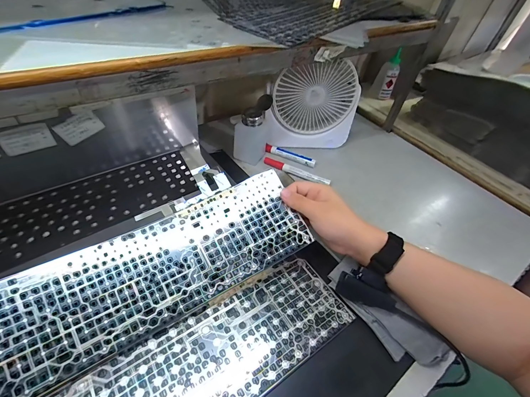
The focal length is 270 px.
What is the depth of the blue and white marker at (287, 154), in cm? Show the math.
Opposite edges: (265, 147), (315, 164)
True span parallel to the image plane ≈ 11.1 cm
Span in the image = √((315 - 265)² + (164 - 147)²) = 53 px
Depth = focal length · true span / span in the image = 270 · 11.1 / 53 = 56.5 cm
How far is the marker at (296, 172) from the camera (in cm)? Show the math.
Opposite edges: (263, 159), (329, 184)
True span parallel to the image plane ≈ 13.9 cm
Span in the image = √((329 - 263)² + (184 - 159)²) = 71 px
Depth = focal length · true span / span in the image = 270 · 13.9 / 71 = 52.9 cm
